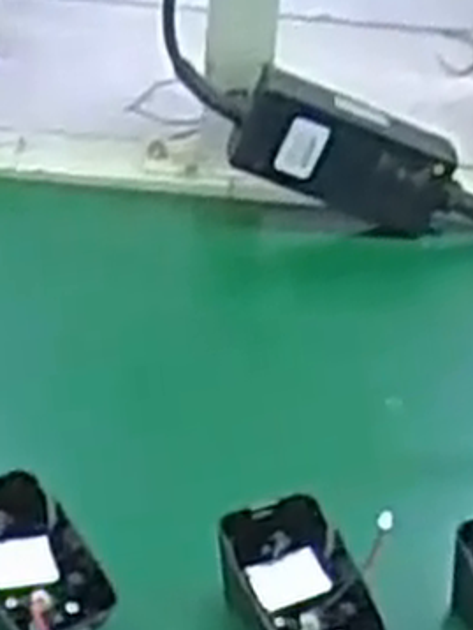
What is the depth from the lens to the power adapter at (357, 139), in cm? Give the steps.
Opposite edges: (246, 112), (449, 198)
True size parallel to the image plane ≈ 11.7 cm
Size in the image = √((449 − 246)² + (198 − 112)²) = 220 px
Focal length ≈ 1390 px
Distance from the camera = focal length × true size / size in the image = 1390 × 11.7 / 220 = 73.9 cm
